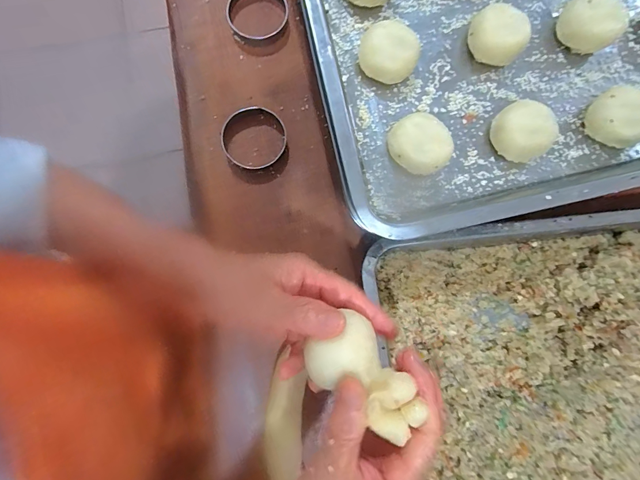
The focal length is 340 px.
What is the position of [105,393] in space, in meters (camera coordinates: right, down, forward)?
(-0.144, 0.102, 0.231)

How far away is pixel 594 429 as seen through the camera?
0.984 feet

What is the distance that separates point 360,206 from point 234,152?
16.5 cm

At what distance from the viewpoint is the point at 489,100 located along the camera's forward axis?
12.87 inches

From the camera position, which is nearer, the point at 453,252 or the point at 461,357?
the point at 461,357

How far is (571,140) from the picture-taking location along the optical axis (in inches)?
12.85

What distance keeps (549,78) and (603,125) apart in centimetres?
6.7

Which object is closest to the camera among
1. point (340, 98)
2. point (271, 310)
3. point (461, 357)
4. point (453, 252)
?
point (271, 310)

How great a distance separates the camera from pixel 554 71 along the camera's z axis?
0.332 meters

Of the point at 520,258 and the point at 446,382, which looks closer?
the point at 446,382

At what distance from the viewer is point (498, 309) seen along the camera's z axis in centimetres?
35.9

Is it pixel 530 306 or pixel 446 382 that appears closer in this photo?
pixel 446 382

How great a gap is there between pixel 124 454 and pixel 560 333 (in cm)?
39.4

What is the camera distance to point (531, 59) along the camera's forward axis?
331 millimetres

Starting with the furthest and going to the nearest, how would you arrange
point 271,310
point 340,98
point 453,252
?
point 453,252
point 340,98
point 271,310

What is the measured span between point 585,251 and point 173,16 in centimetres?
50.9

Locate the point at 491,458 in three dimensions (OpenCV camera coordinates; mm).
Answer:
(149, 191, 310)

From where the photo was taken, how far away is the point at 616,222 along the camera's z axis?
1.075 ft

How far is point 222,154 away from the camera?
1.186 feet

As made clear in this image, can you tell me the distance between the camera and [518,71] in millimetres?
330

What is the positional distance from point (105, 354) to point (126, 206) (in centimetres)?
10.9

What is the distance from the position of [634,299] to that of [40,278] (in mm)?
477

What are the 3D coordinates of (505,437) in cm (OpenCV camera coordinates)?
(16.3, 17.3, 31.2)
